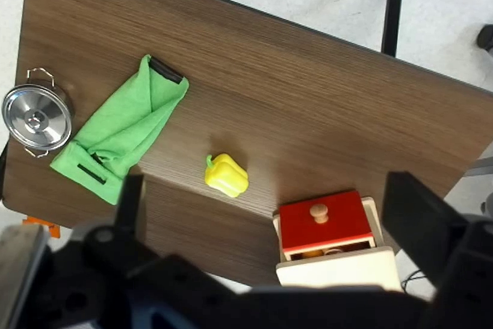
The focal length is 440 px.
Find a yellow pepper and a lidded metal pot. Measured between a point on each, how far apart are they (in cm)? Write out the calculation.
Yellow pepper: at (226, 174), depth ≈ 62.1 cm
Lidded metal pot: at (36, 115), depth ≈ 60.4 cm
Offset across the image ≈ 27.4 cm
Depth offset = 62.1 - 60.4 = 1.7 cm
Total distance = sqrt(offset across the image^2 + depth offset^2) = sqrt(27.4^2 + 1.7^2) = 27.5 cm
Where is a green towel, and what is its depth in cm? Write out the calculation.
Pixel: (125, 122)
Edge pixels: (97, 109), (152, 144)
Size in the image = sqrt((152 - 97)^2 + (144 - 109)^2) = 65 px
Physical size ≈ 9.0 cm
Depth = focal length * physical size / size in the image = 440 * 9.0 / 65 = 60.9 cm
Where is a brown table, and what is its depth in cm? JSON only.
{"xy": [288, 73], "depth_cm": 56.2}
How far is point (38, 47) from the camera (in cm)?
58.9
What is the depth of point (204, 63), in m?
0.571
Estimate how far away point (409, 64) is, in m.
0.537
